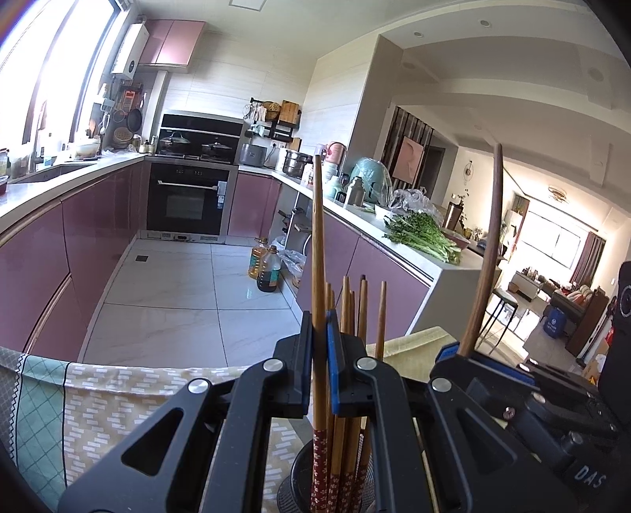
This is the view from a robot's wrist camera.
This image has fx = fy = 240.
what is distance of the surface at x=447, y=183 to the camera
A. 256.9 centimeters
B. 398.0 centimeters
B.

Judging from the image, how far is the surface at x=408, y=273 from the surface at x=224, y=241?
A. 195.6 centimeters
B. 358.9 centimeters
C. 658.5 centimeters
A.

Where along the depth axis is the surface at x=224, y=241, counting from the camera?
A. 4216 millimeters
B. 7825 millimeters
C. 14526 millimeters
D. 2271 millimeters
D.

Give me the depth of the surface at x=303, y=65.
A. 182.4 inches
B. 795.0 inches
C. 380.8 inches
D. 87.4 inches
D.

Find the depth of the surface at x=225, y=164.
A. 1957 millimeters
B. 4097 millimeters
A.

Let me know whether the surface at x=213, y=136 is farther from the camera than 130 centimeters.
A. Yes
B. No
A.

